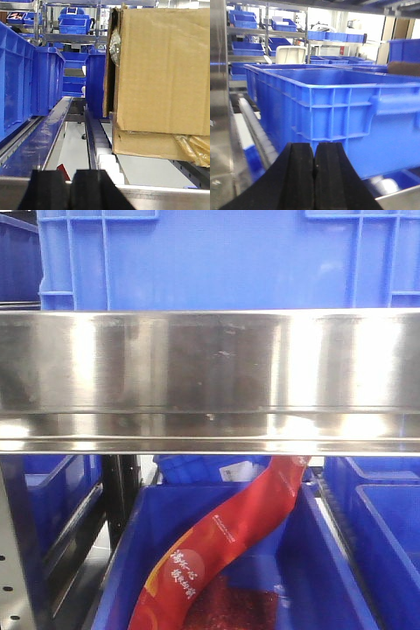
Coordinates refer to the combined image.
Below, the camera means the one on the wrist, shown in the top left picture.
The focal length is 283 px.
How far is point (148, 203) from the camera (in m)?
0.213
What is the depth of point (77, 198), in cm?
9.5
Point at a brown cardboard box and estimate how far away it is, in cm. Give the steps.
Pixel: (178, 76)
Opposite edges: (181, 8), (181, 160)
Span in pixels = 160 - 8 = 152 px
Physical span ~ 19.4 cm
Depth = focal length * physical span / span in pixels = 283 * 19.4 / 152 = 36.1 cm
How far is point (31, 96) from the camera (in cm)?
69.5
